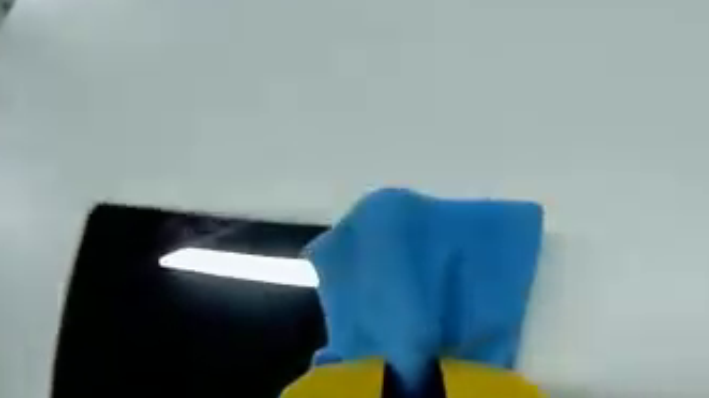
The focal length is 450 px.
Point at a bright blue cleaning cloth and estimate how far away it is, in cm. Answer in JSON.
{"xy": [425, 279], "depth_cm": 11.1}
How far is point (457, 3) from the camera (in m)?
0.193
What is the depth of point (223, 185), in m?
0.194
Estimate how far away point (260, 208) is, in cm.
18.2
